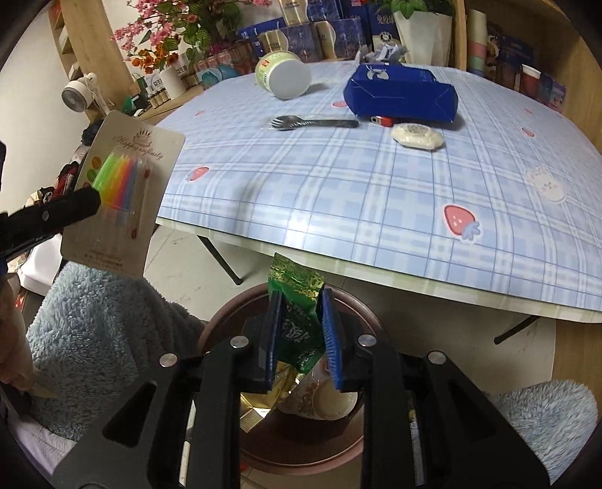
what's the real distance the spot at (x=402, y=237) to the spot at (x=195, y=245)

~35.1 inches

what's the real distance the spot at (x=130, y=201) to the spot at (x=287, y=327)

~5.0 inches

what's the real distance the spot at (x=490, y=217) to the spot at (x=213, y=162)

~11.0 inches

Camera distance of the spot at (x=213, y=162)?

~9.6 inches

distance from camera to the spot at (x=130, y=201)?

~4.7 inches

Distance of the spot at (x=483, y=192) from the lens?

~5.6 inches

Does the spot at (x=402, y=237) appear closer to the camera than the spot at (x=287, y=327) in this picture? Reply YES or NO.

NO

